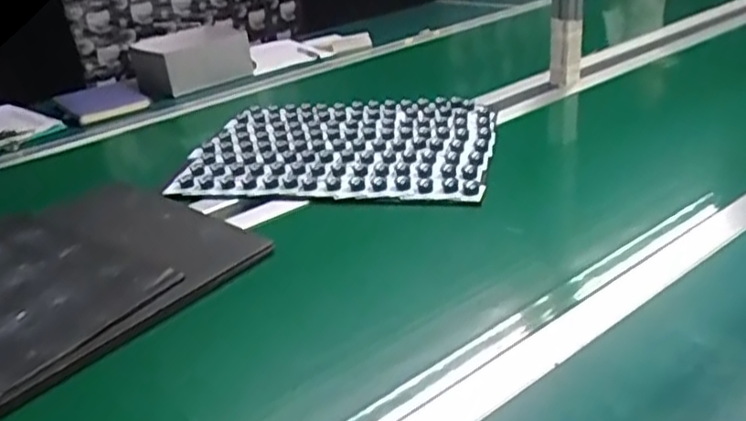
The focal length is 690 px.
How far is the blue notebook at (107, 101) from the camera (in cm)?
145.2
